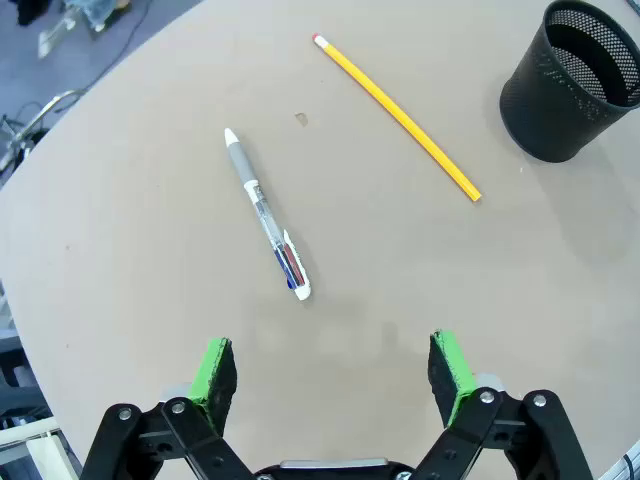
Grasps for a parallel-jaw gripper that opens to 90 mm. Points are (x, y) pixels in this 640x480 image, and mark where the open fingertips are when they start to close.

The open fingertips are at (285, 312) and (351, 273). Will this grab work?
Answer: No

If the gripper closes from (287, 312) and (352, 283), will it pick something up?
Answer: No

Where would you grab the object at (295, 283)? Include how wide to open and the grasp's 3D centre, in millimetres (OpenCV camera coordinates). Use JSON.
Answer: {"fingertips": [[234, 205], [279, 178]], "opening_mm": 40, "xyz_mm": [-46, -39, 265]}

